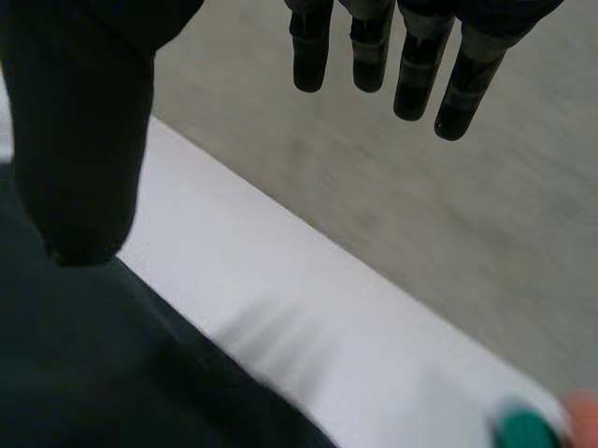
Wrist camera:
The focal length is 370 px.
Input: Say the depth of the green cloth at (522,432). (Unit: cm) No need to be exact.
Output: 33 cm, roughly.
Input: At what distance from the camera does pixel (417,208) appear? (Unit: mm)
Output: 622 mm or so.
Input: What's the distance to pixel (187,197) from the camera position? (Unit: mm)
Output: The depth is 512 mm.
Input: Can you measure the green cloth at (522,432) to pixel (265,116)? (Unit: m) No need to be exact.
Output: Around 0.59 m.
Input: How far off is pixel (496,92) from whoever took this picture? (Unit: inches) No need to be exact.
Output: Its depth is about 22 in.
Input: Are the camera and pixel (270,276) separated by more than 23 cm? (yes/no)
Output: Yes
